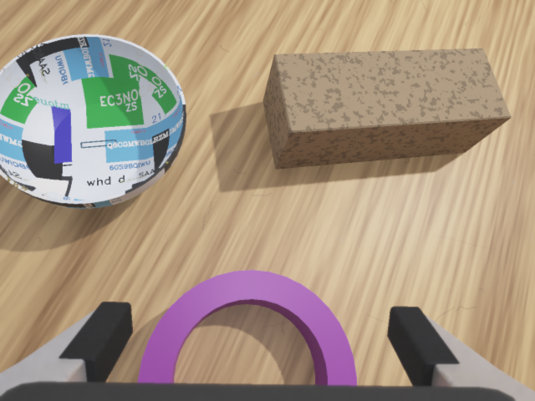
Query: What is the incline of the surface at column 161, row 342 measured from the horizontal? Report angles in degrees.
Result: 0
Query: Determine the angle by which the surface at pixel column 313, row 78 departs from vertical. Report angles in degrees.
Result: 90
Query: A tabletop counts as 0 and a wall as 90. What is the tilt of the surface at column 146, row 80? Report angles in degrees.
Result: 56
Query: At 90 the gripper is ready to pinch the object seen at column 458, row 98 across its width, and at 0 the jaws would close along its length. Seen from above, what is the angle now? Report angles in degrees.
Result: 10
